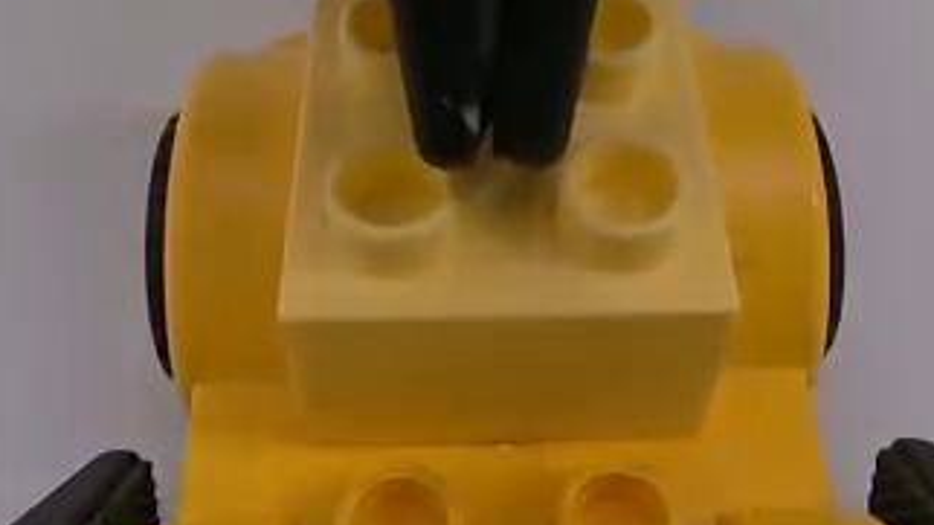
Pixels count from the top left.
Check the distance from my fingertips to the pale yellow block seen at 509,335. My estimate: 0.025 metres.
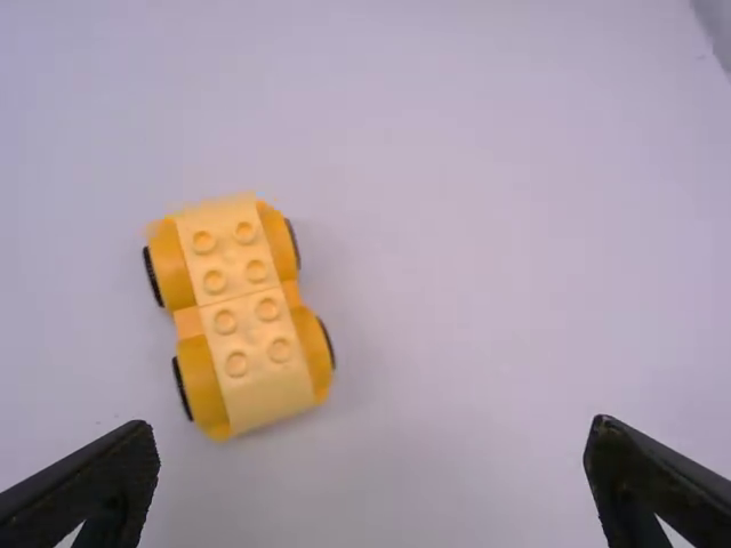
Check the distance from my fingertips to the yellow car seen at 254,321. My estimate: 0.085 metres.
